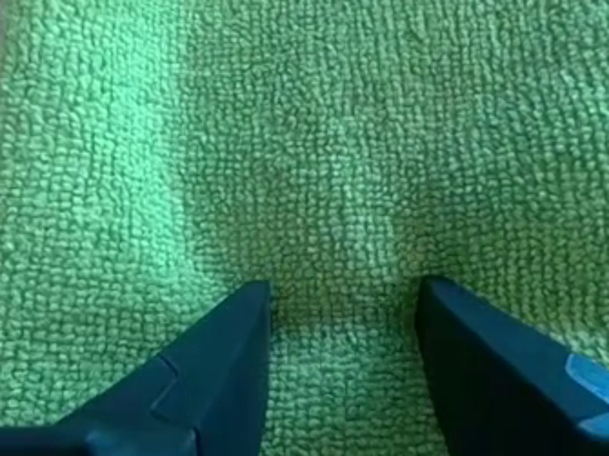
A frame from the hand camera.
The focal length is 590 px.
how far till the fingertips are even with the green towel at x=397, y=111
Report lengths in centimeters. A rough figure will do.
2 centimeters
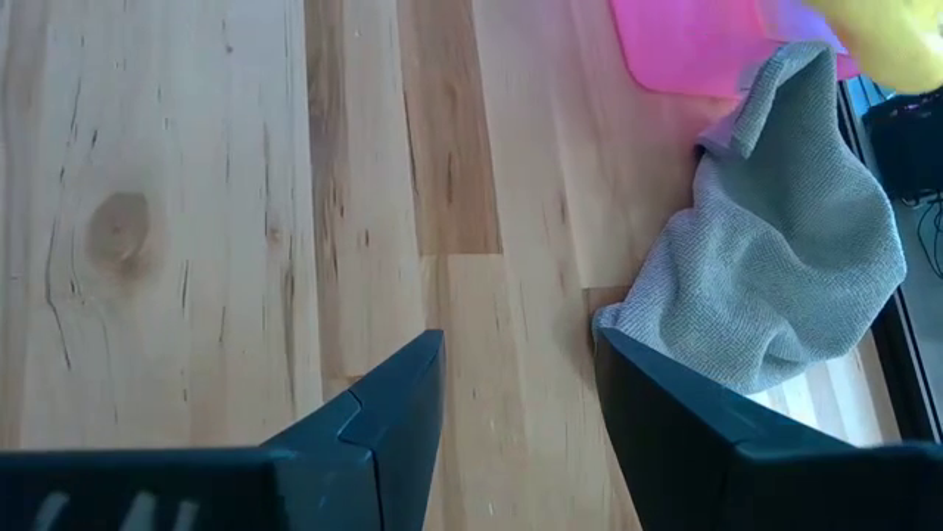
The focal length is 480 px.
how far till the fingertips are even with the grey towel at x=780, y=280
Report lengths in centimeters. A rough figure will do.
16 centimeters
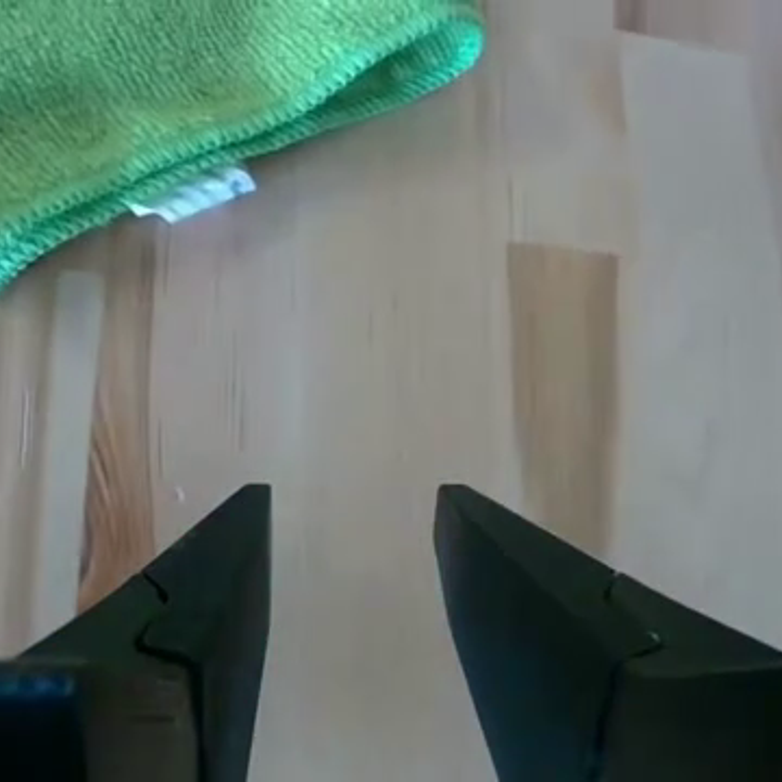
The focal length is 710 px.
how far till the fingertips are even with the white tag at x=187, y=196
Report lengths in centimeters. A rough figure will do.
6 centimeters
